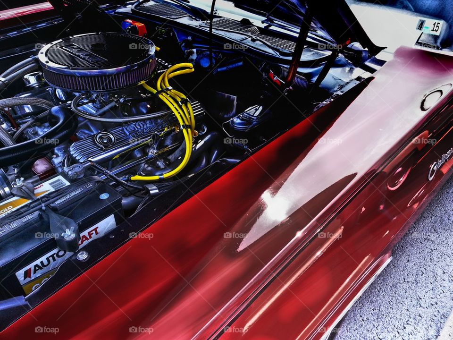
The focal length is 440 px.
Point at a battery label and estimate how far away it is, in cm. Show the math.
Pixel: (62, 254)
Opposite edges: (19, 281), (113, 219)
Span in pixels = sqrt((113 - 19)^2 + (281 - 219)^2) = 113 px
Actual span ≈ 25.1 cm
Distance from the camera = focal length * actual span / span in pixels = 440 * 25.1 / 113 = 97.7 cm
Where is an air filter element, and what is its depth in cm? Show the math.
Pixel: (98, 61)
Opposite edges: (41, 65), (155, 58)
Span in pixels = sqrt((155 - 41)^2 + (65 - 58)^2) = 114 px
Actual span ≈ 32.0 cm
Distance from the camera = focal length * actual span / span in pixels = 440 * 32.0 / 114 = 123.5 cm
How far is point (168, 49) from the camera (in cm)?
169.6
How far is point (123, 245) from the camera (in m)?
0.933
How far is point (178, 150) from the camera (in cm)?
128.2
